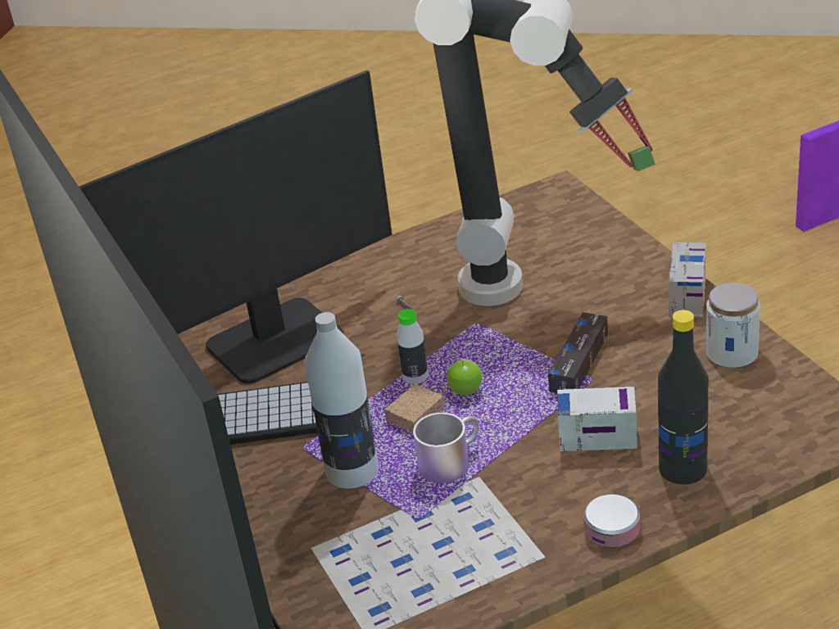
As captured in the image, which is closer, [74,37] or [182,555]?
[182,555]

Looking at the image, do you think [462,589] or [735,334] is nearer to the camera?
[462,589]

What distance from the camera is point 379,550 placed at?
7.333ft

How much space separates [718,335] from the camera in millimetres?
2465

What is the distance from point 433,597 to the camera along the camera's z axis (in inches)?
84.49

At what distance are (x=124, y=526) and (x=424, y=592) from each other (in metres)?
1.686

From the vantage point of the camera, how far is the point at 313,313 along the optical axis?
274.5cm

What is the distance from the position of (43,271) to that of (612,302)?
8.281 ft

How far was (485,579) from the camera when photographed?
7.100ft

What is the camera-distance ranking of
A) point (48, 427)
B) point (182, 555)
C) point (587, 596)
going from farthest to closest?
point (48, 427) → point (182, 555) → point (587, 596)

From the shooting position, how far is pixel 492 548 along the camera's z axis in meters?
2.214

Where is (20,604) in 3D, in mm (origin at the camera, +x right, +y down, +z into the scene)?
(-955, 695, 3479)

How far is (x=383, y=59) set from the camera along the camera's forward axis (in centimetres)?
564.3

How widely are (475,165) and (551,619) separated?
3.924ft

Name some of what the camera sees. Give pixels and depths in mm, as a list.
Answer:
- jar (732, 325): 2440 mm
- box (578, 352): 2509 mm

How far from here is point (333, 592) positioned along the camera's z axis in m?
2.175

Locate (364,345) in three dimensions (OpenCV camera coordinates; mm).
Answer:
(-101, 56, 2664)

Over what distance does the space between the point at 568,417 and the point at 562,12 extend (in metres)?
0.681
